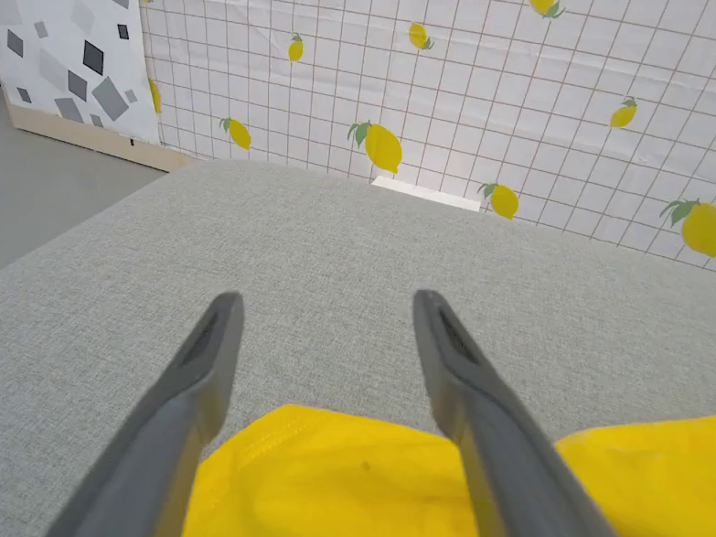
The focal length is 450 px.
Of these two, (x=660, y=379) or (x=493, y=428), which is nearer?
(x=493, y=428)

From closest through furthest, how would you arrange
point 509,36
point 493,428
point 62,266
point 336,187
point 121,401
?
1. point 493,428
2. point 121,401
3. point 62,266
4. point 336,187
5. point 509,36

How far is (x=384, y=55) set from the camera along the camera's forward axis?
0.838 metres

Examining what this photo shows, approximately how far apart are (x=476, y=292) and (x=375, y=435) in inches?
5.84

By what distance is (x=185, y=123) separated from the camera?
104.7 cm

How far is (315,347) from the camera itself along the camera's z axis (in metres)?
0.242

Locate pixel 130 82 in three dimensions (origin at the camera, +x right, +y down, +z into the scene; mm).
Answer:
(-551, -453, 1026)

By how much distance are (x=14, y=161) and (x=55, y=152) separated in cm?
11.1

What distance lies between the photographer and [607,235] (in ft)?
2.927

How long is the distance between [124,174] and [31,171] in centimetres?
26.4

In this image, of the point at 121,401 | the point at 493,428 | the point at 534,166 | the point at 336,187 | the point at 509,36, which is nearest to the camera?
the point at 493,428

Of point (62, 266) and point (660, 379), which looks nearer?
point (660, 379)

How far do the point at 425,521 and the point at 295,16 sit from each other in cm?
90.4

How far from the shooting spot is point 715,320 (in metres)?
0.317

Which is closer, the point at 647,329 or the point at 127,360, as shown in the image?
the point at 127,360

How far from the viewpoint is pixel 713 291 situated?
355 millimetres

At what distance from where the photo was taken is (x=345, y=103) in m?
0.910

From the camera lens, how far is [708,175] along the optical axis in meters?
0.791

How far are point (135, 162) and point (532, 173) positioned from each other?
0.992m

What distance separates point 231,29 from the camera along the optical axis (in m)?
0.892

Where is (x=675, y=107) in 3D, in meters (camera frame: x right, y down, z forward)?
(0.506, -0.258, 0.754)

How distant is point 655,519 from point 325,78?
88.7 cm

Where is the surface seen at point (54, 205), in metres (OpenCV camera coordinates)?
(-0.714, -0.151, 0.974)
